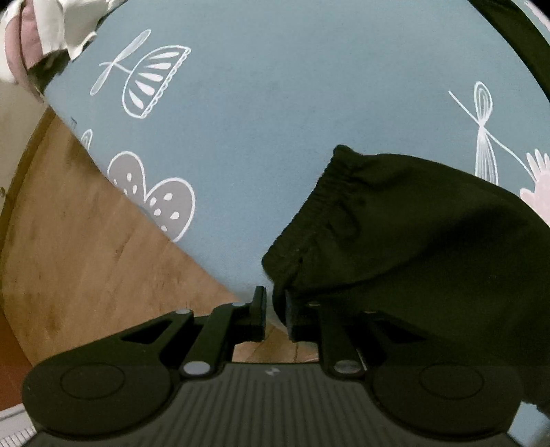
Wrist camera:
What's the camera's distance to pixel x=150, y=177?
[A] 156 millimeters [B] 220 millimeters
[B] 220 millimeters
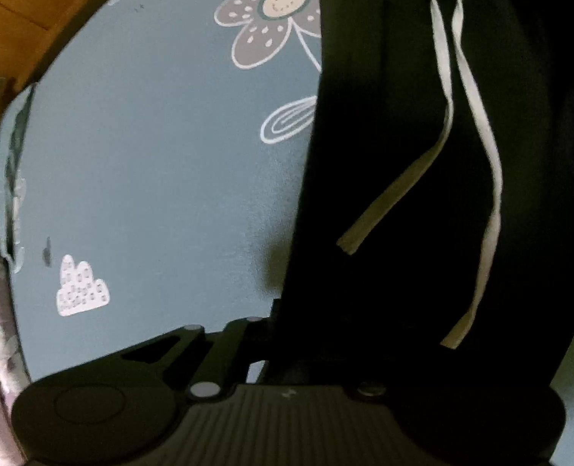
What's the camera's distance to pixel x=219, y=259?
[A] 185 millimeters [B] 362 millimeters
[A] 185 millimeters
